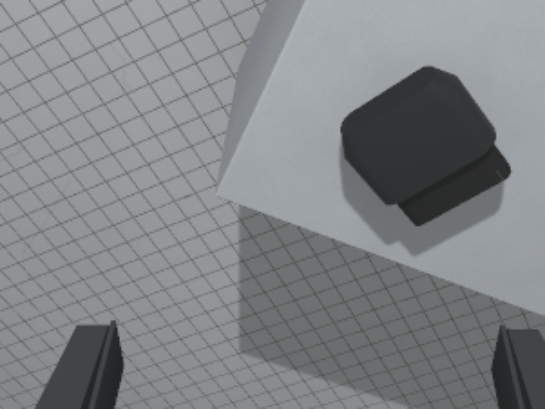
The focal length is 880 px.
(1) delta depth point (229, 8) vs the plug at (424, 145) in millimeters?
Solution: Around 78 millimetres.
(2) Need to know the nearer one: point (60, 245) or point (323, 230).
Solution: Point (323, 230).
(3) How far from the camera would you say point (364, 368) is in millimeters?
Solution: Around 394 millimetres.
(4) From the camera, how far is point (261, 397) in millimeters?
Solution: Around 410 millimetres.
